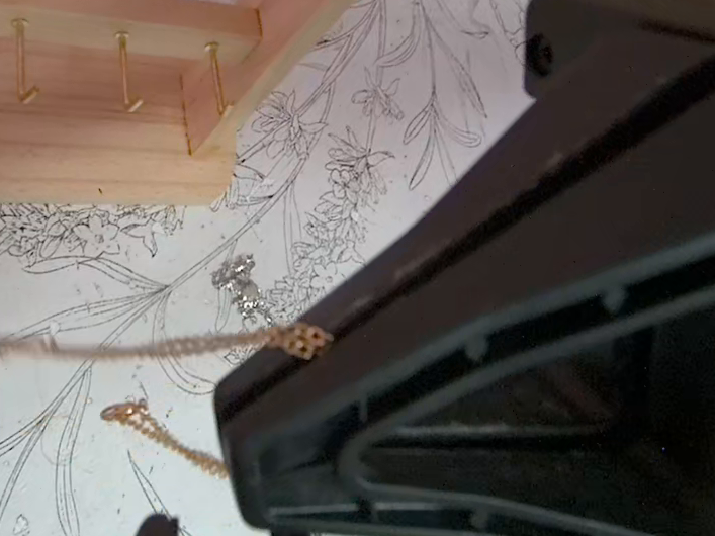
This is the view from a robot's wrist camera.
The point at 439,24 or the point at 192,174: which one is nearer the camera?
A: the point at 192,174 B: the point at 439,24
A
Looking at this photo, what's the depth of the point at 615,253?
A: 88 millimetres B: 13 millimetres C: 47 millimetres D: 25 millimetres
A
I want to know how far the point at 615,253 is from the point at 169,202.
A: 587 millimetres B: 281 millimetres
B
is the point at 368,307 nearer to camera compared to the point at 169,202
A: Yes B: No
A
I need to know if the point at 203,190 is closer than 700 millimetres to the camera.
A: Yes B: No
A
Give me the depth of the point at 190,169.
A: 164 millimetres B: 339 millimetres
B
